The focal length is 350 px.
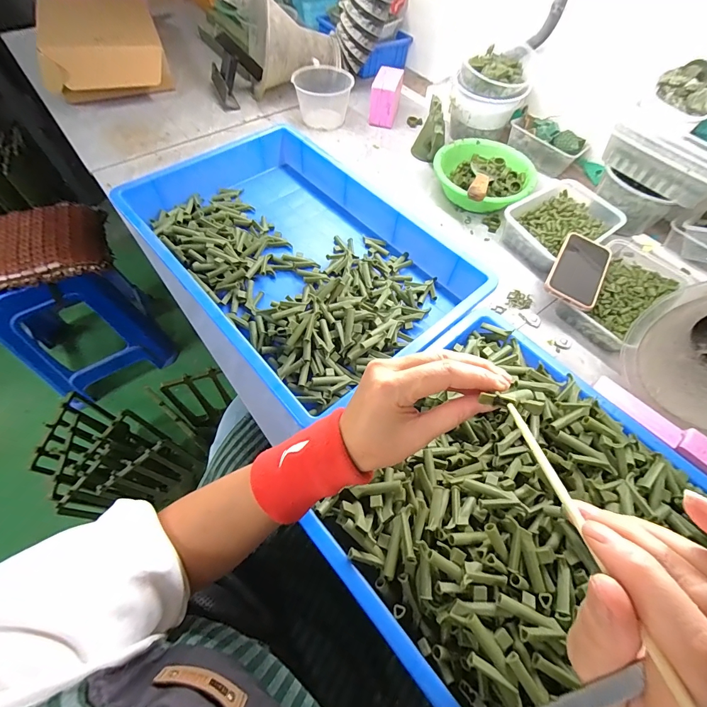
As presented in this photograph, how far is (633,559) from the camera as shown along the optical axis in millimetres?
134

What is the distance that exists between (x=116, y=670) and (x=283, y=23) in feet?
3.572

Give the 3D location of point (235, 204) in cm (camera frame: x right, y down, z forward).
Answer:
(-23.0, -29.0, 68.7)

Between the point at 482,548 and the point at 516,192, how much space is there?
0.654m

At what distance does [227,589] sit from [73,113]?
3.542 ft

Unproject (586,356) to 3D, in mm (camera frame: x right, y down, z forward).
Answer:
(375, 6, 567)

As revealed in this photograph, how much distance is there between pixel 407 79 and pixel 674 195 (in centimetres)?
78.6

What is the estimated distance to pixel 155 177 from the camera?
61.2cm

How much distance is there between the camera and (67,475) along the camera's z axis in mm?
831

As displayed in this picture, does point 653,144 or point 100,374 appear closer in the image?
point 653,144

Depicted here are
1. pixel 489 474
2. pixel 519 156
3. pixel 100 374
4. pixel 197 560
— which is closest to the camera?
pixel 197 560

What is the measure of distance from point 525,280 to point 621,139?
1.014 ft

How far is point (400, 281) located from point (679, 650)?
54.3 centimetres

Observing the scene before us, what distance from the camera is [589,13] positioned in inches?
29.69

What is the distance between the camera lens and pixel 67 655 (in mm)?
196

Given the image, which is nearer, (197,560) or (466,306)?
(197,560)

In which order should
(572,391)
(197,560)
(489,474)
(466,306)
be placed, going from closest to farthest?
(197,560)
(489,474)
(572,391)
(466,306)

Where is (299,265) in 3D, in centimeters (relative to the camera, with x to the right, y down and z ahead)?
(-9.4, -15.4, 61.4)

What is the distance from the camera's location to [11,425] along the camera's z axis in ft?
4.138

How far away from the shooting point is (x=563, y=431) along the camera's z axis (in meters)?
0.416

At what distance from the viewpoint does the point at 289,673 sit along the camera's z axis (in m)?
0.297

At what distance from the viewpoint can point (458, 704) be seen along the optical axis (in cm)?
29.6
